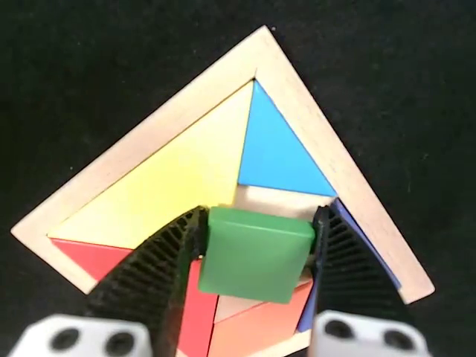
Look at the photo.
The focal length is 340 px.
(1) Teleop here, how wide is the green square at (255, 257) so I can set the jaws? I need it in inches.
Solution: 1.4 inches.
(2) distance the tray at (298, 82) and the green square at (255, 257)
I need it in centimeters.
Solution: 6.4 centimeters.
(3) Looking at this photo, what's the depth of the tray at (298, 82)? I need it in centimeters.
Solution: 11.0 centimeters.
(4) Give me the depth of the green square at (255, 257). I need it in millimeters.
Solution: 124 millimeters.
